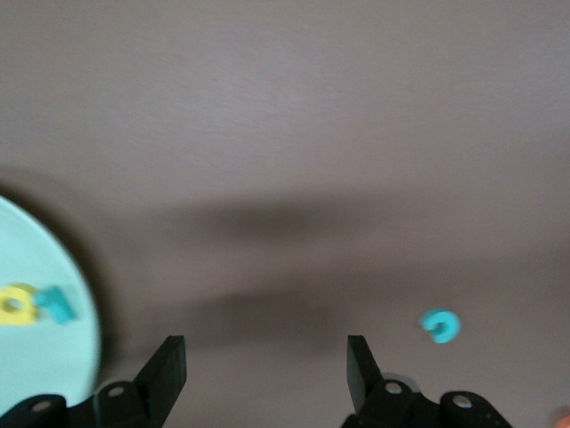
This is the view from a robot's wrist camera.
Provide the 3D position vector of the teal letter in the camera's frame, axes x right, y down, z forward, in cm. -14.3, 5.3, 21.5
